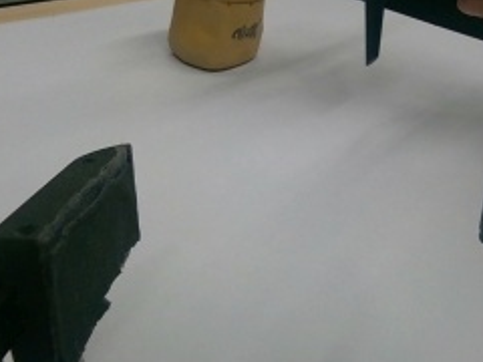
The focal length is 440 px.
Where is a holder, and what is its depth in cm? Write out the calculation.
Position in the image: (218, 15)
Edges: (173, 10), (263, 20)
Span in pixels = sqrt((263 - 173)**2 + (20 - 10)**2) = 91 px
Physical span ~ 7.7 cm
Depth = focal length * physical span / span in pixels = 440 * 7.7 / 91 = 37.2 cm
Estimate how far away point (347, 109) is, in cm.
35.6
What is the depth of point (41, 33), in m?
0.38
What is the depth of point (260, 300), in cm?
19.3
